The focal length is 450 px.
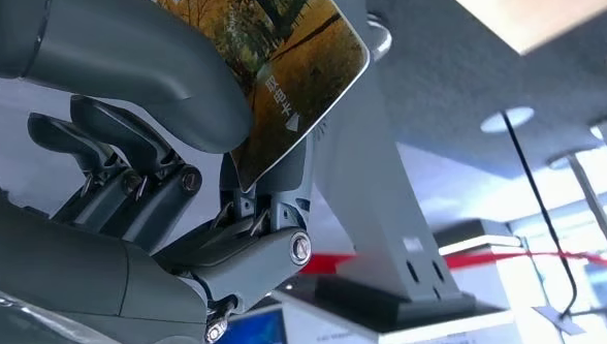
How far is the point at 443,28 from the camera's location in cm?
182.2

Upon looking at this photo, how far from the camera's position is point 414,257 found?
99.8cm

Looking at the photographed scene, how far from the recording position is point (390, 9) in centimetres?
164.7

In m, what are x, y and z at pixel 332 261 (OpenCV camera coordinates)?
(0.066, 0.209, 1.056)

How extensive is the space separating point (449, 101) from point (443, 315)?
1668mm

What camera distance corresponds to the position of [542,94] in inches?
100.52

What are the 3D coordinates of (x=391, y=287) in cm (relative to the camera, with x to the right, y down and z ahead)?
(17.6, 23.5, 93.1)

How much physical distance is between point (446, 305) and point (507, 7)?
26.65 inches

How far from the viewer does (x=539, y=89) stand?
8.125 feet

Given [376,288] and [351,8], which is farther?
[351,8]

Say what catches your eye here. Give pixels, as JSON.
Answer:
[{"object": "card", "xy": [263, 24]}]

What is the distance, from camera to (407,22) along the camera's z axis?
5.694 feet

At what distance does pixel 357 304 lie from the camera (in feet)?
3.056

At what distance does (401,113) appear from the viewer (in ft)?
7.974

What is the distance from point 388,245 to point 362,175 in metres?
0.171

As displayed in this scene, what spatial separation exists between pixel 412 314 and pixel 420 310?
3.1 cm
